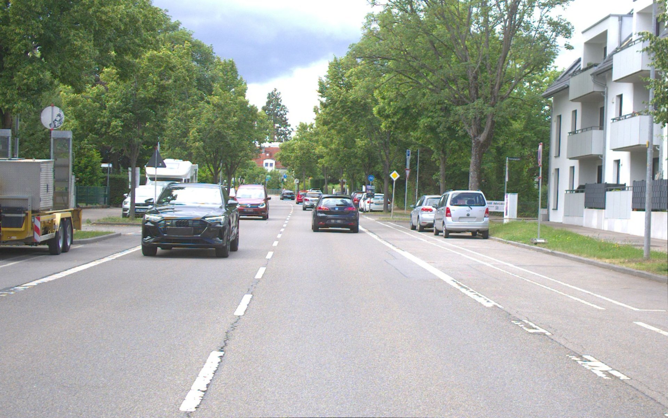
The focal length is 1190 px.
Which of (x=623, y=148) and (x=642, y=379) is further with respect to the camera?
(x=623, y=148)

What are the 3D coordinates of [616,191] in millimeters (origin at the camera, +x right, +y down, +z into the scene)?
(11816, -570, 49476)

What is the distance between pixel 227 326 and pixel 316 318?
61.1 inches

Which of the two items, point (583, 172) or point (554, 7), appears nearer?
point (554, 7)

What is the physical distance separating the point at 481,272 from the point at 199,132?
5024 cm

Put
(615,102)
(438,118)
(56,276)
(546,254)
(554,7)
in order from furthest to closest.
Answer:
1. (438,118)
2. (615,102)
3. (554,7)
4. (546,254)
5. (56,276)

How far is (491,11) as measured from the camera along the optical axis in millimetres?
50078

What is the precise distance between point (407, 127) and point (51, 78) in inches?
1415

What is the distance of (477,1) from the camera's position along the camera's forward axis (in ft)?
191

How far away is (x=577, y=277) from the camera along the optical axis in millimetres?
22878

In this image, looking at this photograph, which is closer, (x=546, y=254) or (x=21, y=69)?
(x=546, y=254)

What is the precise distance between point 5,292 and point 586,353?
8745mm

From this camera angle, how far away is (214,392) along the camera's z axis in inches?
363

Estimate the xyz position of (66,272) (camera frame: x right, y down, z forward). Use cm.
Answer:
(-470, 119, 2116)

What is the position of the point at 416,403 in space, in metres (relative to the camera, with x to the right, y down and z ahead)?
(0.63, 1.47, 8.88)

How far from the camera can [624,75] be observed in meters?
52.7

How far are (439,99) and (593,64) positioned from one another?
398 inches

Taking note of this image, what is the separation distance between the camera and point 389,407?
8.60 metres

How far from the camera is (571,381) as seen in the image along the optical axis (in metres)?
10.1

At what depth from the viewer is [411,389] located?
9372mm

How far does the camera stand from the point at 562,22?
174 feet

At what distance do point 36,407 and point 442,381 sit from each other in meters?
3.35

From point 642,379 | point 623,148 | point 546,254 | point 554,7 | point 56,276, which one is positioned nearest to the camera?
point 642,379
